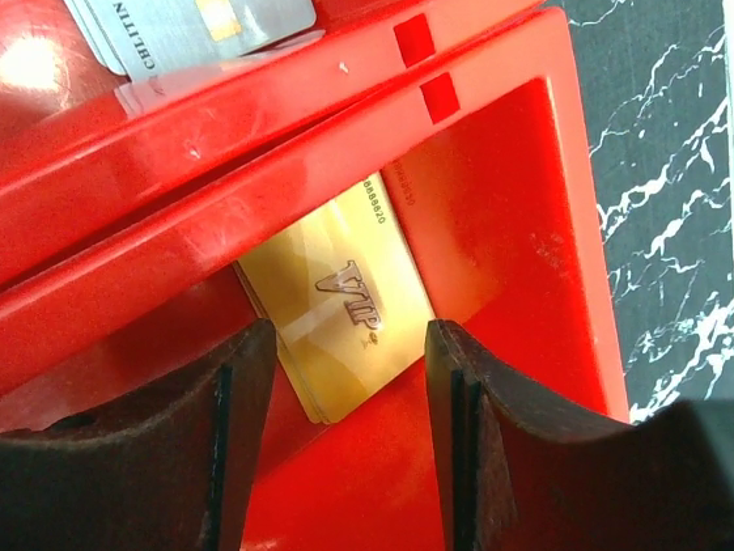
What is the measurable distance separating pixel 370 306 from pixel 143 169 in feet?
0.387

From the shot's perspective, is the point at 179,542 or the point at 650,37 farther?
the point at 650,37

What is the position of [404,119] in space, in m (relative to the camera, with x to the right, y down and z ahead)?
(0.006, -0.025, 0.082)

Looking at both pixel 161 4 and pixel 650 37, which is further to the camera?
pixel 650 37

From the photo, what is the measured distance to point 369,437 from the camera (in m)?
0.182

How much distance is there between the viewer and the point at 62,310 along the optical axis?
0.208 ft

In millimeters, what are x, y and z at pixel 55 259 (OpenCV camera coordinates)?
(-38, -2, 63)

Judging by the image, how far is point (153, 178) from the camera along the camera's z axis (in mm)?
65

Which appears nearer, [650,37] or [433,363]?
[433,363]

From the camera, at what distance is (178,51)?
12.8cm

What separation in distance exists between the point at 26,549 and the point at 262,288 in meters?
0.112

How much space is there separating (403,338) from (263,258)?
0.062m

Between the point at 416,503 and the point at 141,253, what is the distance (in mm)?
125

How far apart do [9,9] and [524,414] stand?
135 mm

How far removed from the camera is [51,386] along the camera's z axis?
0.444ft

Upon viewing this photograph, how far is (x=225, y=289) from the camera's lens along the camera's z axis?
0.501ft

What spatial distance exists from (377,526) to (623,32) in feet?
0.737

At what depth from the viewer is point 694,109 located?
26.5 cm

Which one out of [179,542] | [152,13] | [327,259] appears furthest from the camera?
[327,259]

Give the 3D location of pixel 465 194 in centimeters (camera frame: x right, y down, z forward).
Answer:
(2.7, -2.2, 13.8)

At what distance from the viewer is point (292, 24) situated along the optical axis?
0.459ft

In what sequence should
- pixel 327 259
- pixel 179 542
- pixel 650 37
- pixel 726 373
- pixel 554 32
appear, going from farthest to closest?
pixel 726 373
pixel 650 37
pixel 327 259
pixel 554 32
pixel 179 542

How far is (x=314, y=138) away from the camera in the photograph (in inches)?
2.99
